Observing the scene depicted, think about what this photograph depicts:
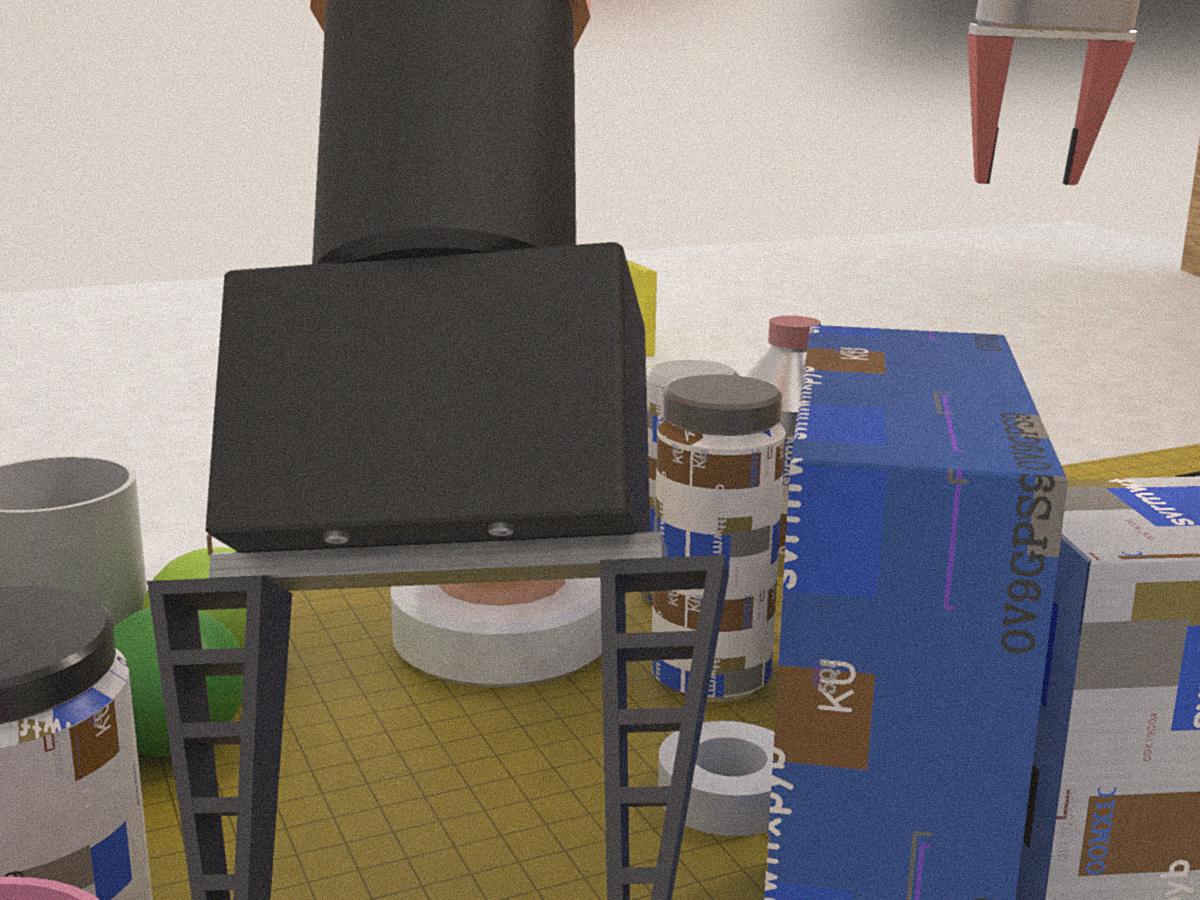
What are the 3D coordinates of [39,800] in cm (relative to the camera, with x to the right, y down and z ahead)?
(-17.5, 10.9, 43.0)

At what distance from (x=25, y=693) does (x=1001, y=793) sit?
0.287 meters

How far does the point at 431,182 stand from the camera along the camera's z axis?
0.288 metres

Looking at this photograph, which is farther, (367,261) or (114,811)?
(114,811)

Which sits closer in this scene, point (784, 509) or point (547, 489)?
point (547, 489)

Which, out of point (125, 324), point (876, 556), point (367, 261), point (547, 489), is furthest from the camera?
point (125, 324)

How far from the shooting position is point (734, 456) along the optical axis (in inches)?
24.68

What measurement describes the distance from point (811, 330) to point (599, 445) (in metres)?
0.218

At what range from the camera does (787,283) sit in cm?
502.8

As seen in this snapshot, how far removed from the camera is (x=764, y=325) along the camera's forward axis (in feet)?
14.364

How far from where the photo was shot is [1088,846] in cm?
43.2

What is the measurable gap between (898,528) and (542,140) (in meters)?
0.129

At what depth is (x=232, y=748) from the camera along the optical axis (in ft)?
2.052

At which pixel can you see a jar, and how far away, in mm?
(722,516), 636 mm

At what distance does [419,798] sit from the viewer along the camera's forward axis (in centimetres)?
58.9

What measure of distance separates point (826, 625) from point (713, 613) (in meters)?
0.087

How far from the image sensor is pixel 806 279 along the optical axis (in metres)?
5.104

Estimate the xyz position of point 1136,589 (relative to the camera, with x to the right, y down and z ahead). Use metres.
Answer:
(0.158, 0.041, 0.405)
